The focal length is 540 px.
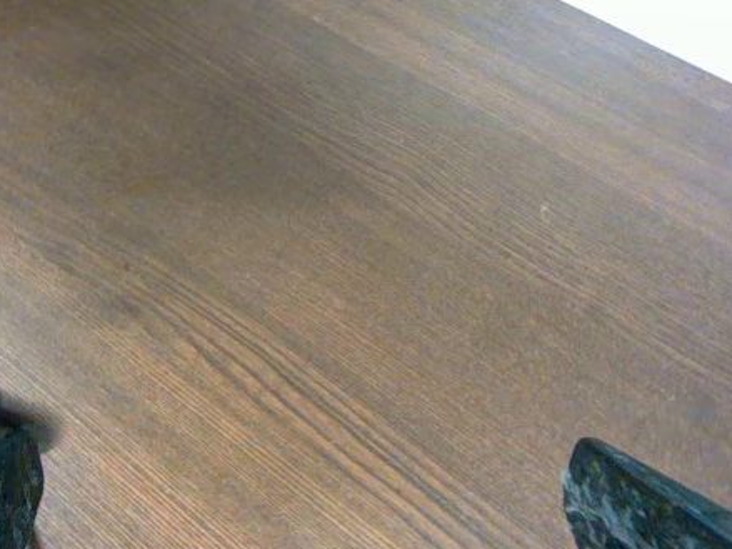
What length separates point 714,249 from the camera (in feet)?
1.314

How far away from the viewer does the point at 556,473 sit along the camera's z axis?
0.328 metres

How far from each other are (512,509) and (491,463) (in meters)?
0.027

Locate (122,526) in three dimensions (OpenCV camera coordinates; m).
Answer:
(-0.134, 0.139, 0.285)

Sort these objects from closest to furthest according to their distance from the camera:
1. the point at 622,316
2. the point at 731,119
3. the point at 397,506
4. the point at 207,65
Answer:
the point at 397,506, the point at 622,316, the point at 207,65, the point at 731,119

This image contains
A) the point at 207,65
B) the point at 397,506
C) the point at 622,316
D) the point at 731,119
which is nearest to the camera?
the point at 397,506

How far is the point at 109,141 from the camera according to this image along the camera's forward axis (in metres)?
0.375

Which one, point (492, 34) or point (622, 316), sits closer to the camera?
point (622, 316)

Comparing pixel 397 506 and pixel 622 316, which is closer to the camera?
pixel 397 506

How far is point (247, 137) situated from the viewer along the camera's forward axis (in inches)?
15.34

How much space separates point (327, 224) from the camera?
0.371m

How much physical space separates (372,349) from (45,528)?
21.1 centimetres

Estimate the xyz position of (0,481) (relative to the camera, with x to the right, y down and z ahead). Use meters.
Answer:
(-0.055, 0.031, 0.076)

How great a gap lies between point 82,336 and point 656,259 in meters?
0.383

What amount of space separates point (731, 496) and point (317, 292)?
0.269 meters

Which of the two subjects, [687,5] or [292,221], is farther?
[687,5]

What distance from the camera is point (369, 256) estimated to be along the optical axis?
36.5 cm

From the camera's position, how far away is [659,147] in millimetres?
429

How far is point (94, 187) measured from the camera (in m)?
0.359

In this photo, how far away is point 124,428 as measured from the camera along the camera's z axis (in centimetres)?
30.4

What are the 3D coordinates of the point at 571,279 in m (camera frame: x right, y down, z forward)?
(0.136, 0.003, 0.377)

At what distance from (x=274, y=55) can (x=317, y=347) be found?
0.239 m

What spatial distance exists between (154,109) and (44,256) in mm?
135
